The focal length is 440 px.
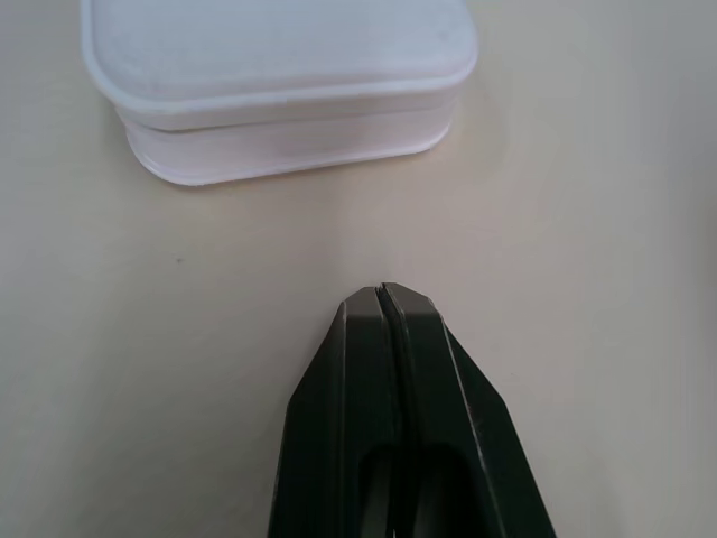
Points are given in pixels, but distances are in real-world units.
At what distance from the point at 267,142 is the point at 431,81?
0.122ft

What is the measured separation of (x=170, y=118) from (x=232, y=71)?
1.5 centimetres

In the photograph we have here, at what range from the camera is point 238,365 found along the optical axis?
0.091m

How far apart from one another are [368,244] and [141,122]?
0.054 m

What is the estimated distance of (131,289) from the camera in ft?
0.312

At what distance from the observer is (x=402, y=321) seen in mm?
70

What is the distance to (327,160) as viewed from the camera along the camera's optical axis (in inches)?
4.13

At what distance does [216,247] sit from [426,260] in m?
0.049

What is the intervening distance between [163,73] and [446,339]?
0.227 ft

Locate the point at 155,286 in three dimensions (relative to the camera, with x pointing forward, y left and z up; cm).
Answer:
(9.6, 4.3, -0.4)

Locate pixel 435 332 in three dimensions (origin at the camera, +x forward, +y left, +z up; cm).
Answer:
(7.0, -1.3, -1.0)

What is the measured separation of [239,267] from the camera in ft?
0.323

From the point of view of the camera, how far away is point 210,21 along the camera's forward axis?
85 millimetres

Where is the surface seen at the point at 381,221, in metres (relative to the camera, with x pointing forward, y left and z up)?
(0.109, -0.007, 0.012)

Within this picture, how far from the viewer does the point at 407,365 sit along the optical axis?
2.51 inches

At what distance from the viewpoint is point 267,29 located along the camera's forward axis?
0.086 meters

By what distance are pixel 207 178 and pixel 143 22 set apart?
32mm

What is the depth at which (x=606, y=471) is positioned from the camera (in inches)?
3.66
